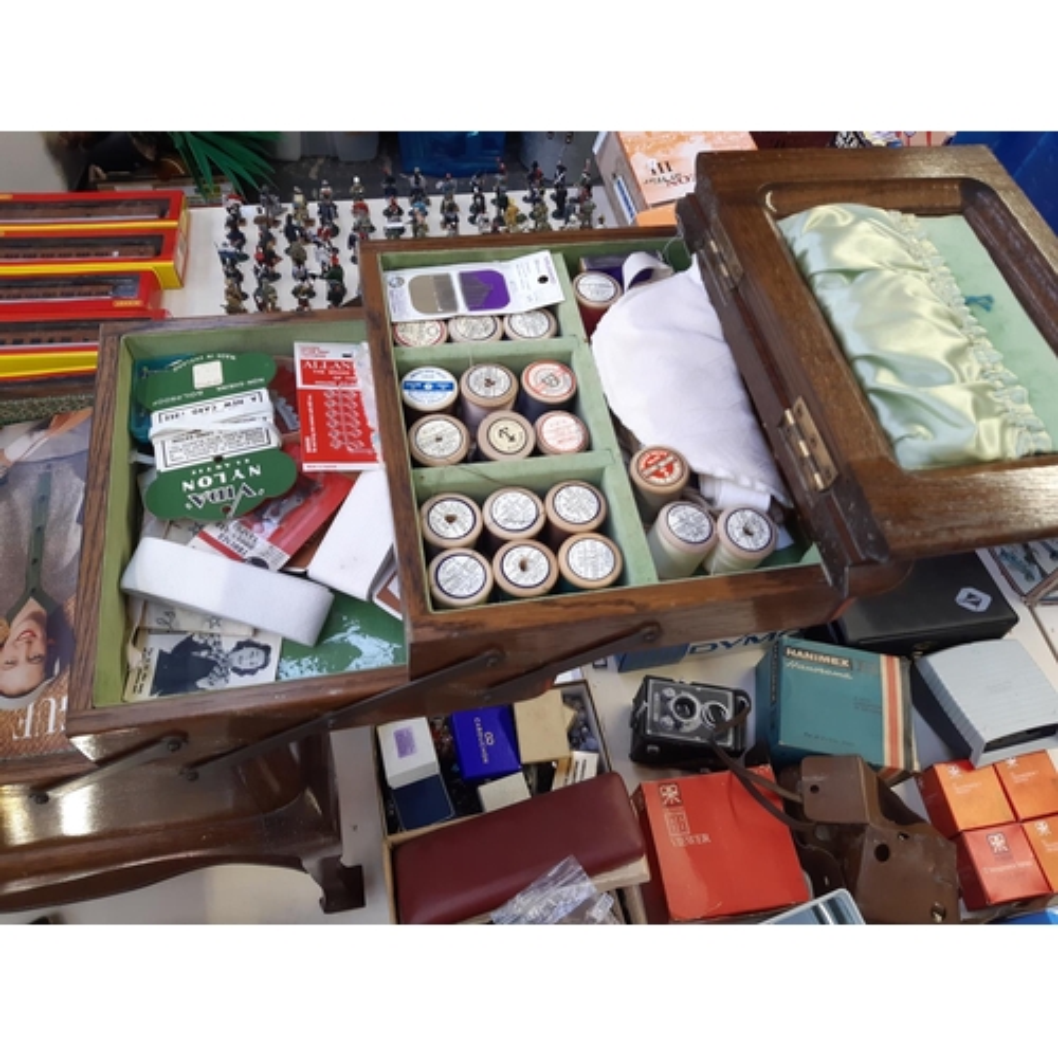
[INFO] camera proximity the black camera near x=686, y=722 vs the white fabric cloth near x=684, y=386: the white fabric cloth
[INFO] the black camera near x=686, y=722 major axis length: 3 inches
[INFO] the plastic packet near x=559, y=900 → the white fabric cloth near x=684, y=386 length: 13 inches
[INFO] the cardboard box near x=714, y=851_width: 5 inches
